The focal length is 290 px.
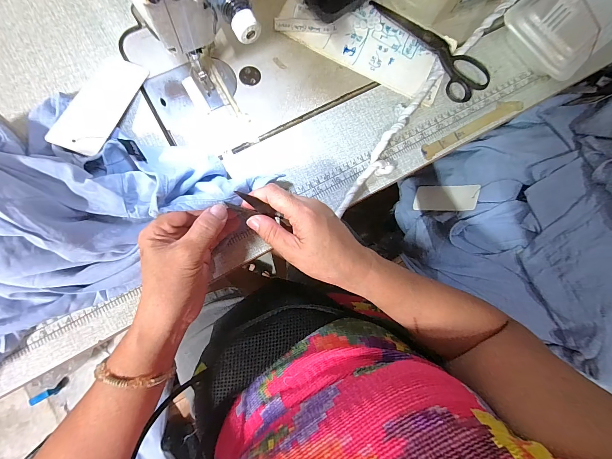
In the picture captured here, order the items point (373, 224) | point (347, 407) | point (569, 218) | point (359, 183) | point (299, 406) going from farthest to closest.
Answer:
point (373, 224)
point (569, 218)
point (359, 183)
point (299, 406)
point (347, 407)

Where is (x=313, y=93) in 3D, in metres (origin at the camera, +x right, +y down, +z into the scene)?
(0.008, -0.161, 0.343)

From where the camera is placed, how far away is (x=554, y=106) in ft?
1.51

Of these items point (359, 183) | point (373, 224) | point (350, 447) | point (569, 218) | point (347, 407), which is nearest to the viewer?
point (350, 447)

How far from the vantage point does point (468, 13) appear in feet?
1.25

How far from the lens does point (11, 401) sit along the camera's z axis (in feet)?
2.97

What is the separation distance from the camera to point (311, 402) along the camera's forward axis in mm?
267

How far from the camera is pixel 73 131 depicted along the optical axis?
0.28 meters

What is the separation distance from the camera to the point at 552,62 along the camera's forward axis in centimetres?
35.2

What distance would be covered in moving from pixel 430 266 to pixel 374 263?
0.34 meters

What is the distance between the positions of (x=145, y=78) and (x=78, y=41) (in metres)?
0.08

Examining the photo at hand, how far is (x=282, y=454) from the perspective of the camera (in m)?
0.22

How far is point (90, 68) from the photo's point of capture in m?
0.32

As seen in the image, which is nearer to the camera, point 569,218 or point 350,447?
point 350,447

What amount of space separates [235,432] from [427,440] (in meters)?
0.20

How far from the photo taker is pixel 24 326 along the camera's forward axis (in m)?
0.26

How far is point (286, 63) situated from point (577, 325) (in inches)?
21.46

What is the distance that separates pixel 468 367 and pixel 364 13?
424mm

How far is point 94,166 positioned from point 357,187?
0.899 ft

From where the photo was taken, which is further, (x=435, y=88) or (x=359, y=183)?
(x=435, y=88)

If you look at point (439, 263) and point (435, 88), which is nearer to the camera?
point (435, 88)

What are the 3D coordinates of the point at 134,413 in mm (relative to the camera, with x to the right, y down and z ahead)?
(-137, 147, 231)

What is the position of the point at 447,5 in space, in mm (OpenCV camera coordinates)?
(171, -271, 349)
